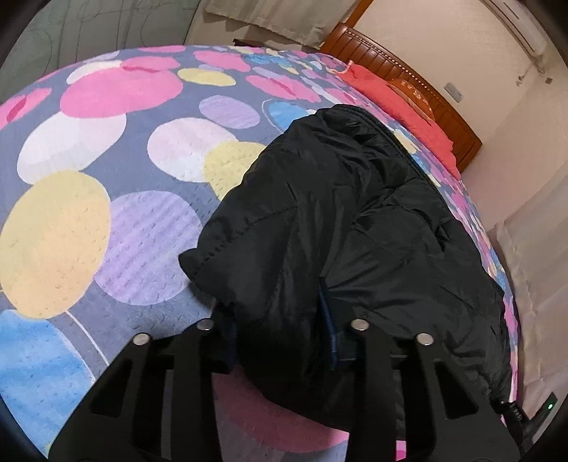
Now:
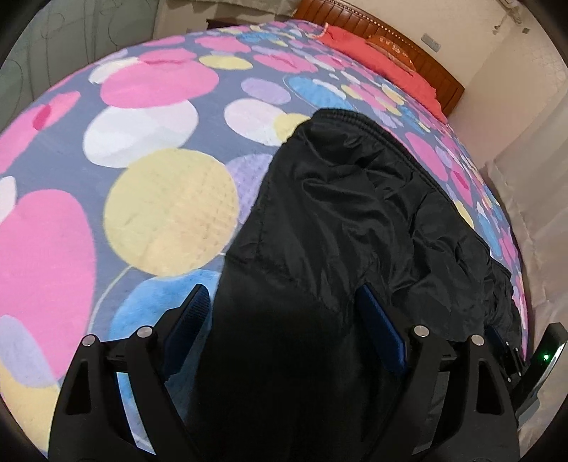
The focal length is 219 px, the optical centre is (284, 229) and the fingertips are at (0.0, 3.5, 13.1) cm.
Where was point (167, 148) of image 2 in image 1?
[69, 169]
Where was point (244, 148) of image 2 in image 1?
[147, 181]
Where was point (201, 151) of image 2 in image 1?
[98, 179]
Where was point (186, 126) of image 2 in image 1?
[102, 145]
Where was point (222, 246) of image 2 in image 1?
[70, 303]
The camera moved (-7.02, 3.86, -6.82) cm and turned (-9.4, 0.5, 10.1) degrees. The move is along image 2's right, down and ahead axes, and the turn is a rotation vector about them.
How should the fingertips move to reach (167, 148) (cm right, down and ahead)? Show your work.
Match in image 1: (69, 169)
Lens distortion: too large to triangulate
Depth by eye ≈ 16.2 cm
Right of the camera ≈ -10.2 cm
Down from the camera ≈ -7.1 cm
From the fingertips = (right, down, depth) - fingertips = (-10.2, -7.1, 16.2) - (0.0, 3.5, 13.1) = (-10.2, -10.6, 3.1) cm
Is that point where the fingertips would close? no
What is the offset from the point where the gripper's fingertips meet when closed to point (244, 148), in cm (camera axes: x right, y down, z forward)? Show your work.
Match in image 1: (147, 181)
Lens distortion: too large to triangulate
Depth by eye ≈ 19.5 cm
Right of the camera ≈ -3.7 cm
Down from the camera ≈ -7.7 cm
From the fingertips = (right, down, depth) - fingertips = (-3.7, -7.7, 19.5) - (0.0, 3.5, 13.1) = (-3.7, -11.2, 6.4) cm
Is that point where the fingertips would close? no
